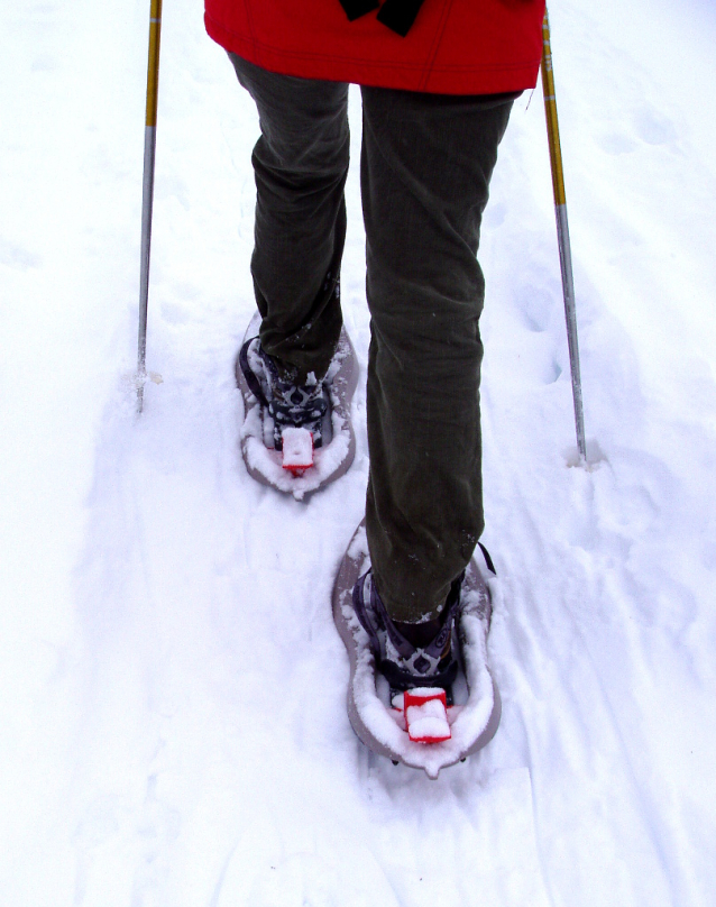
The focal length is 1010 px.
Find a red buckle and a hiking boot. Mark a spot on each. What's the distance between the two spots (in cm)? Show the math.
Red buckle: at (427, 715), depth ≈ 124.4 cm
Hiking boot: at (410, 641), depth ≈ 128.4 cm
Gap in the image plane ≈ 8.6 cm
Depth gap = 128.4 - 124.4 = 4.0 cm
Total distance = √(gap in the image plane² + depth gap²) = √(8.6² + 4.0²) = 9.5 cm
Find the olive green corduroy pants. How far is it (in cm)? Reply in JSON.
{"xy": [402, 298], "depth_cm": 109.5}
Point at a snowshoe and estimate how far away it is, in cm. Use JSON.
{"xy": [412, 676], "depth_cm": 130.9}
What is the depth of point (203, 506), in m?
1.581
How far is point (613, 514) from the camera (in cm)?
150.3
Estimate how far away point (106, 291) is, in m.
1.903
